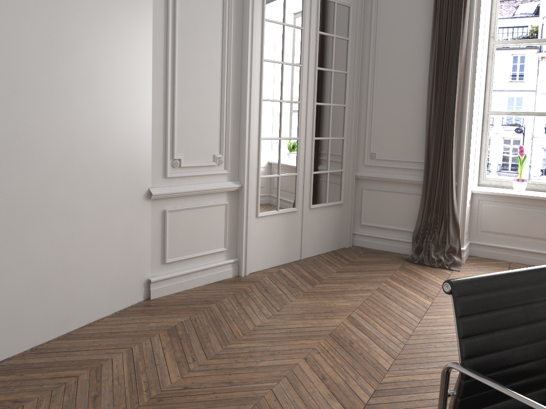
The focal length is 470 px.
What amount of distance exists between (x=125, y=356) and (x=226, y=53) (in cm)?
232

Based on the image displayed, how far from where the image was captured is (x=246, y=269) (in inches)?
162

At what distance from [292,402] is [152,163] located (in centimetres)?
189

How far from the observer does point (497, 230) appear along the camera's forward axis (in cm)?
483

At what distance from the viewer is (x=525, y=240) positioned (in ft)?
15.5

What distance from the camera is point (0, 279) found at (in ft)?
8.33

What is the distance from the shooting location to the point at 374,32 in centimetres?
480

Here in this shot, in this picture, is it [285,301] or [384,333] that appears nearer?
[384,333]

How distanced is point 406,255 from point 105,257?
120 inches

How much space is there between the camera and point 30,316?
273 centimetres

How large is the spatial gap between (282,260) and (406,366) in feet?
6.23

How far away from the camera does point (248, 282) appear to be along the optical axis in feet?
13.0

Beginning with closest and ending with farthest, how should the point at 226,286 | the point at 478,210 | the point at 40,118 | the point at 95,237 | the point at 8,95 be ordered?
1. the point at 8,95
2. the point at 40,118
3. the point at 95,237
4. the point at 226,286
5. the point at 478,210

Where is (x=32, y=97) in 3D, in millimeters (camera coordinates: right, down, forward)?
(-1309, -581, 2538)

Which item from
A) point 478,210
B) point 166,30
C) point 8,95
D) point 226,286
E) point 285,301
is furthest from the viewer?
point 478,210

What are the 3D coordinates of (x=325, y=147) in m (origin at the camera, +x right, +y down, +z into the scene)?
(0.52, -0.57, 4.66)

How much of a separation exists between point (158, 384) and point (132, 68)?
1964 mm

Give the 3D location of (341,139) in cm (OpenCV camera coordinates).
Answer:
(70, -67, 480)

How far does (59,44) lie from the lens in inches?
104

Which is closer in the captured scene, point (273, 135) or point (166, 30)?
point (166, 30)

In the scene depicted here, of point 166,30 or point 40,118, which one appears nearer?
point 40,118

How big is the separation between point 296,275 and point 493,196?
224 cm

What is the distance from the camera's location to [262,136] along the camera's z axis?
159 inches
